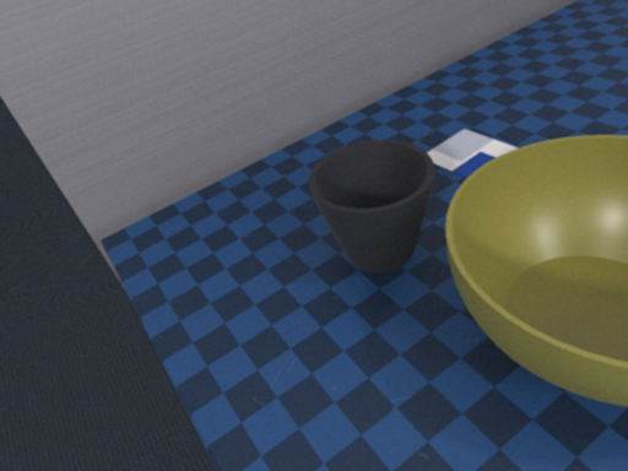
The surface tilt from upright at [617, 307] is 90 degrees.
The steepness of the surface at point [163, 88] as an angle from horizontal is 90 degrees.
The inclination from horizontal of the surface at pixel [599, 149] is 86 degrees.
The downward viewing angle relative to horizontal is 40 degrees.
